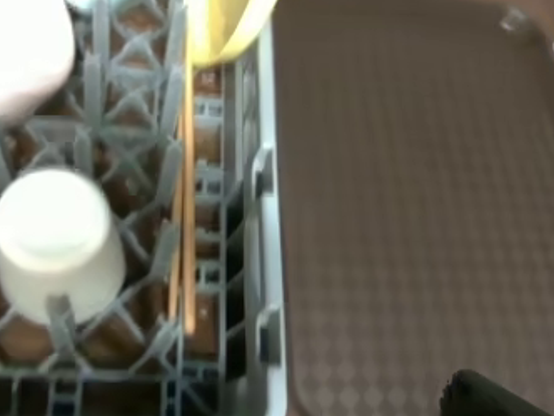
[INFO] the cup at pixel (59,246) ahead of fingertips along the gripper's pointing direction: 156 millimeters
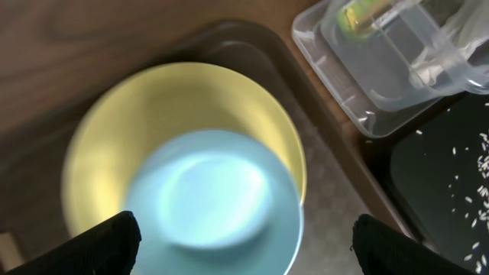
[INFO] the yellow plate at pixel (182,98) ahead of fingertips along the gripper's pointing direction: 140 millimeters
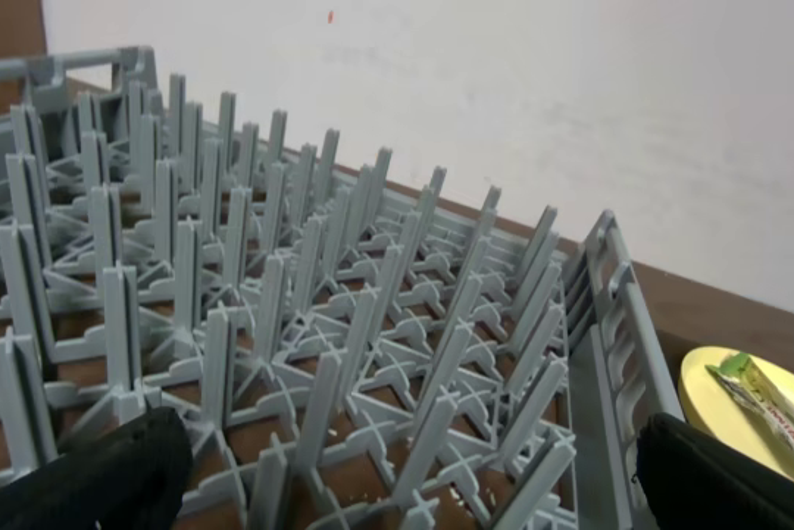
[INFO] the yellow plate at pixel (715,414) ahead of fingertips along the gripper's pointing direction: 223 millimeters
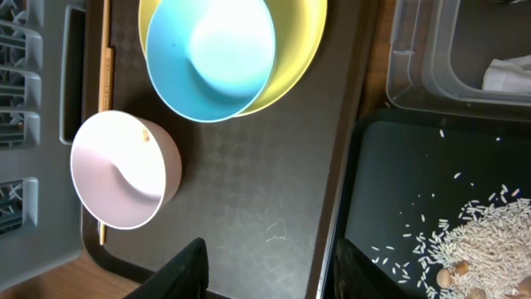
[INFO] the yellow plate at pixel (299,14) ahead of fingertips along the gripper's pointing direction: 208 millimeters
